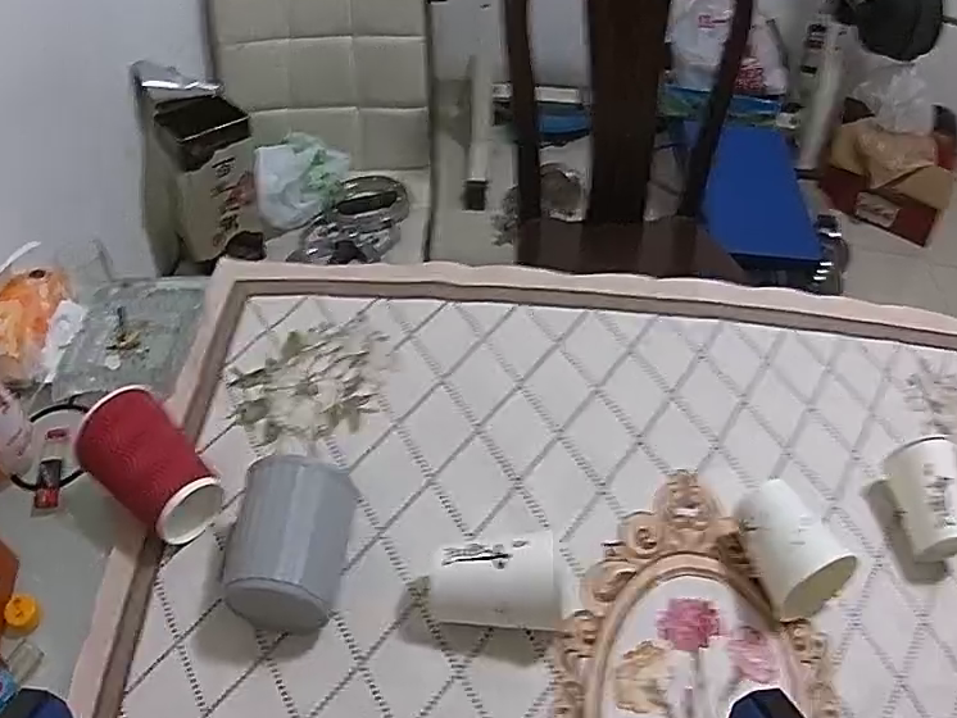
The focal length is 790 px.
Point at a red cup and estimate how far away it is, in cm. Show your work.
Position in the image: (130, 446)
Edge pixels: (94, 407), (211, 524)
Size in pixels = sqrt((211 - 94)**2 + (524 - 407)**2) = 165 px
Physical size ~ 12.8 cm
Depth = focal length * physical size / size in pixels = 790 * 12.8 / 165 = 61.3 cm
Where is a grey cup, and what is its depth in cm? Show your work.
Position in the image: (286, 551)
Edge pixels: (268, 627), (310, 458)
Size in pixels = sqrt((310 - 268)**2 + (627 - 458)**2) = 174 px
Physical size ~ 12.0 cm
Depth = focal length * physical size / size in pixels = 790 * 12.0 / 174 = 54.5 cm
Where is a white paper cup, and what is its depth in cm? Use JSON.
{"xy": [799, 563], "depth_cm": 48.5}
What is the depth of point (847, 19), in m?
1.619
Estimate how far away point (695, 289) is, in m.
0.736
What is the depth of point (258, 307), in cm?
75.4
